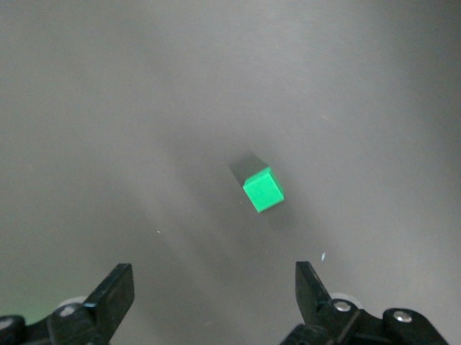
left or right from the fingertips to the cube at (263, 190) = right
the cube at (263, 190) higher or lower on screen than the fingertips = higher
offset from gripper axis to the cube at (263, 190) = right 4.5 centimeters; up 3.2 centimeters
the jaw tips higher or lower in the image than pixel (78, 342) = higher
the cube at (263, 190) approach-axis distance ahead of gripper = 15.6 centimeters
